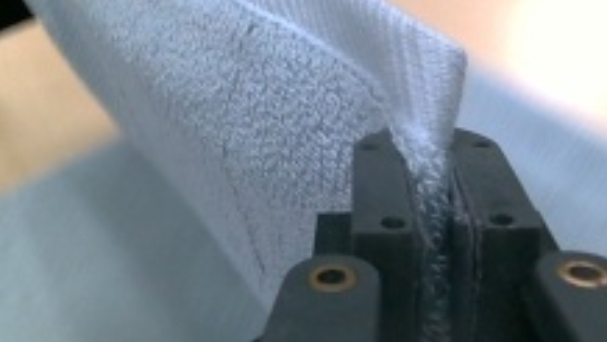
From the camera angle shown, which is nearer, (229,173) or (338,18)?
(338,18)

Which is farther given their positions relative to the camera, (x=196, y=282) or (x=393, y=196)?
(x=196, y=282)

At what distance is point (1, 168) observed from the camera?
43.0 centimetres

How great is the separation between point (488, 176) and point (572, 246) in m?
0.24

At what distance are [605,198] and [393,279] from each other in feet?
0.93

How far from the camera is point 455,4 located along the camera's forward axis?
18.86 inches

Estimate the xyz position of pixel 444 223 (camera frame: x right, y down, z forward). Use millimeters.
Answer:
(21, 8, 88)

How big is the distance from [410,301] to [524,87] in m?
0.35

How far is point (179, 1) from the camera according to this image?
0.17 meters

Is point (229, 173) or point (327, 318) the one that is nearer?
point (327, 318)

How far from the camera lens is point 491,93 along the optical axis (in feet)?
1.29

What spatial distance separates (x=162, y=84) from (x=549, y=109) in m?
0.28

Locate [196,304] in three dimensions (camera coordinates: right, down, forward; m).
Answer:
(-0.053, 0.067, 0.315)

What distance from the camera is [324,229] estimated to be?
87 mm

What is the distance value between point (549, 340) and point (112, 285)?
0.30 metres

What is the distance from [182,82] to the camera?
0.556 feet

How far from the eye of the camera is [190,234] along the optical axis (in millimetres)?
349

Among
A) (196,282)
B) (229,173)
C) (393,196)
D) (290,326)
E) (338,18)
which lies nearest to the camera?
(290,326)

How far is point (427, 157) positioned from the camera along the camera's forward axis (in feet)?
0.30

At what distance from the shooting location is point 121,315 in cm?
32.0

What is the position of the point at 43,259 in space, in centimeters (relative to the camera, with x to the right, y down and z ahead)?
(-14.4, 5.0, 35.9)

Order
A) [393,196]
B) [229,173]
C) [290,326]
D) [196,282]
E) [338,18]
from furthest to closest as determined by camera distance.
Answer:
[196,282]
[229,173]
[338,18]
[393,196]
[290,326]
